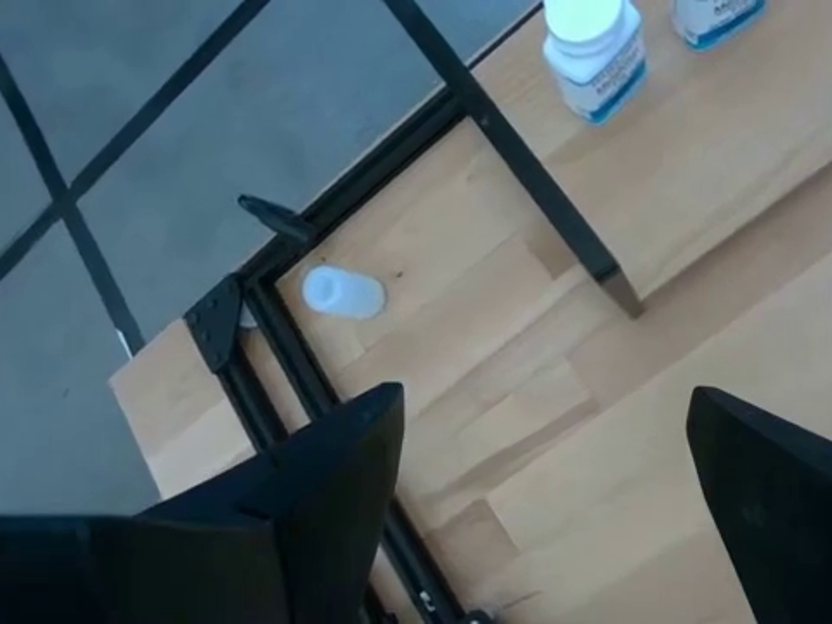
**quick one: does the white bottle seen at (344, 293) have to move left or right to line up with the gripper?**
right

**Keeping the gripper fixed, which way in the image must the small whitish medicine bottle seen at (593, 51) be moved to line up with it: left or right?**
left

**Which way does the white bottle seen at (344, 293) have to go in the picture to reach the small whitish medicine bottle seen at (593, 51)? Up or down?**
up

